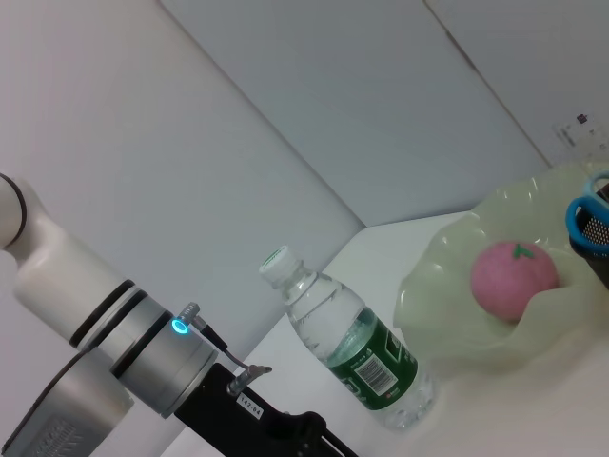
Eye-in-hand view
Could you check which is nearer to the camera, the pink peach at column 514, row 278 or point column 387, row 228?
Answer:
pink peach at column 514, row 278
What's the 3D distance the bottle at column 357, row 353 to the pink peach at column 514, row 278 in millimetres? Just the number.
Answer:
135
Please tell me the depth of point column 480, row 382 as seen from the camera. Measure in millimetres. Just the number.
Answer:
457
How far does the camera sit from point column 481, row 347 in millimetres? Just the number.
Answer:
420
What's the as-the-crow-flies distance from the fruit plate at column 447, row 315 to point column 231, row 77 in millimetres? Just the number.
Answer:
538
Camera distance of the fruit plate at column 447, row 315 in millimetres? Just the number.
Answer:
525
Which sits closer to the camera, point column 89, row 315 or the bottle at column 357, row 353, in this frame?
Answer:
point column 89, row 315
